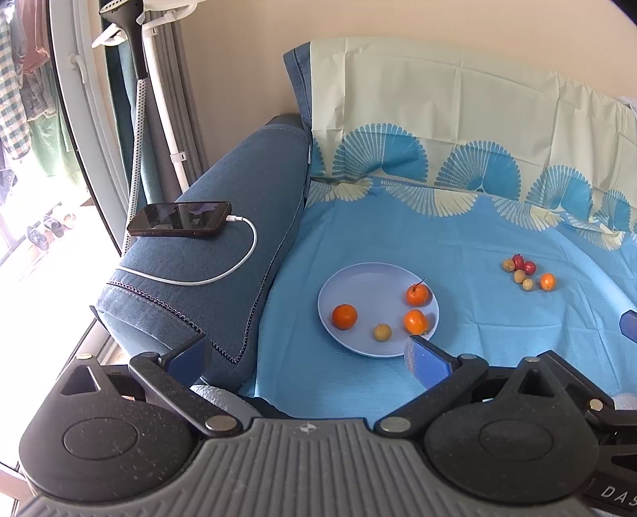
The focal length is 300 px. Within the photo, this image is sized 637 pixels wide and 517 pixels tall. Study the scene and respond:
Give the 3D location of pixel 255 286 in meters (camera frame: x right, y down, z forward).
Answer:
(-0.088, 0.033, 0.466)

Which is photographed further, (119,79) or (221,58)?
(221,58)

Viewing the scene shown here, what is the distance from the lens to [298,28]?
0.702 metres

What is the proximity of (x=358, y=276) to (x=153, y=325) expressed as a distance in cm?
35.5

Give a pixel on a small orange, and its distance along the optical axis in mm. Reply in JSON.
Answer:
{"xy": [548, 281], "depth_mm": 468}

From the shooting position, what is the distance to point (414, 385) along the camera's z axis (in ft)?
1.250

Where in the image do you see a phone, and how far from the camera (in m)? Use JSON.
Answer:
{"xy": [180, 225], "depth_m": 0.395}

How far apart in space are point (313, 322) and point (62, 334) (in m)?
1.050

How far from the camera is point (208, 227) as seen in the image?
15.28 inches

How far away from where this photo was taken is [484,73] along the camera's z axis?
0.558m

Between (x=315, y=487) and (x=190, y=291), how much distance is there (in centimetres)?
32.8

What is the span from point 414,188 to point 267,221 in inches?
17.53

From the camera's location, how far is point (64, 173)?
1.396m

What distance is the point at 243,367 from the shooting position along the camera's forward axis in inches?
14.93

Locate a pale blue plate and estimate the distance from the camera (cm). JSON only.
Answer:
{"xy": [370, 278], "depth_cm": 52.6}

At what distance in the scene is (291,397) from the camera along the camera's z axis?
1.229 ft

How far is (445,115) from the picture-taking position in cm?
64.8

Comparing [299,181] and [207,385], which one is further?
[299,181]

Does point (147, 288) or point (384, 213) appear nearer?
point (147, 288)

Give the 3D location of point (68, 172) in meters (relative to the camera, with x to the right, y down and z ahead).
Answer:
(-1.609, -0.624, 1.397)
